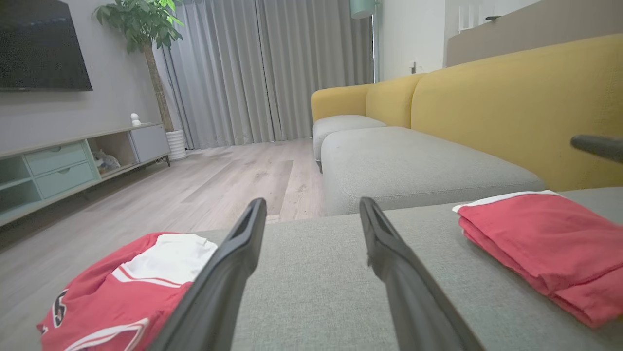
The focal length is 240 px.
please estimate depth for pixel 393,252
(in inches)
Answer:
It's 3.0 in away.
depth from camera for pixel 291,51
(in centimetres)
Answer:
327.5 cm, roughly.
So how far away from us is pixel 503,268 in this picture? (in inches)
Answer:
Close to 10.0 in.
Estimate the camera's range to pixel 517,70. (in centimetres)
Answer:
Depth: 72.8 cm.
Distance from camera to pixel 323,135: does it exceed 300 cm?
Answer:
No.
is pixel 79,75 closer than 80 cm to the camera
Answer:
No.
